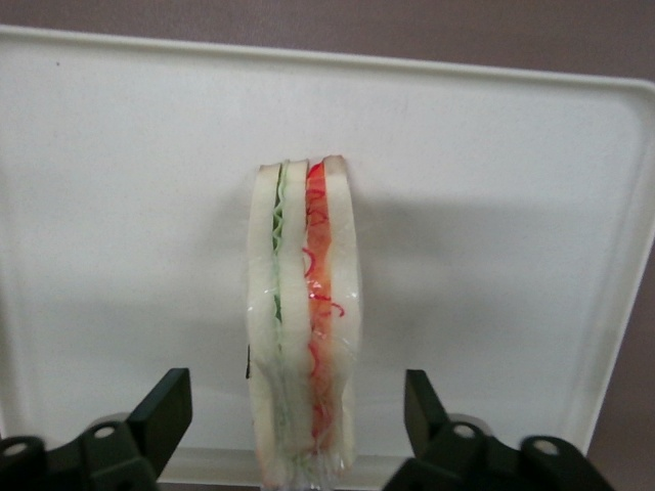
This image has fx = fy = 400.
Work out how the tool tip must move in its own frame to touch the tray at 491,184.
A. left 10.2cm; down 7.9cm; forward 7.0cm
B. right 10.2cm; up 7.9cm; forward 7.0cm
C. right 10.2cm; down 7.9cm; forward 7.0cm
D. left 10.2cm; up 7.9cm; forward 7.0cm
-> B. right 10.2cm; up 7.9cm; forward 7.0cm
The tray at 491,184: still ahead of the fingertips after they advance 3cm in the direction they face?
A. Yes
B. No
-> A. Yes
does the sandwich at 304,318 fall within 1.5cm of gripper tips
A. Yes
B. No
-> B. No
